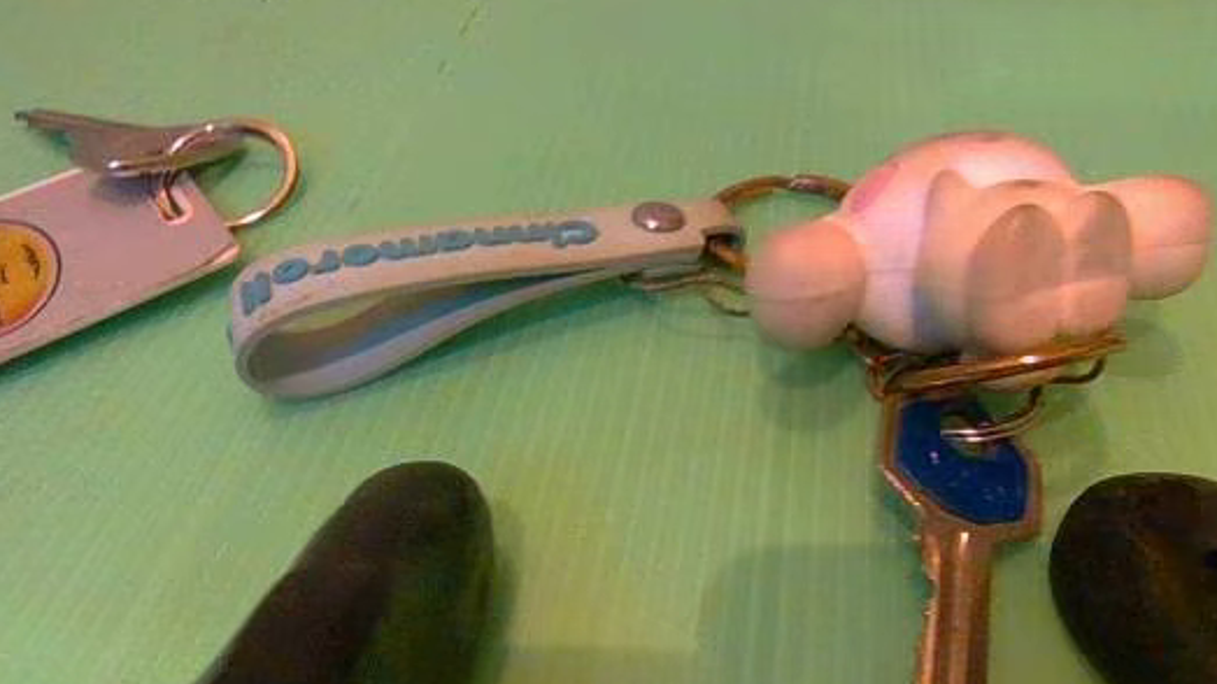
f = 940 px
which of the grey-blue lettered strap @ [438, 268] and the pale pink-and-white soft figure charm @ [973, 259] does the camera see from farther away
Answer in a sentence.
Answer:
The grey-blue lettered strap is farther.
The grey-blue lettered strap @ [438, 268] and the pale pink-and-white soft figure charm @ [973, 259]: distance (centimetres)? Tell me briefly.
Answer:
Roughly 6.4 cm in a straight line.
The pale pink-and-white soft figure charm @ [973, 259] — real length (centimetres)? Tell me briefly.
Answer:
Estimated 5.3 cm.
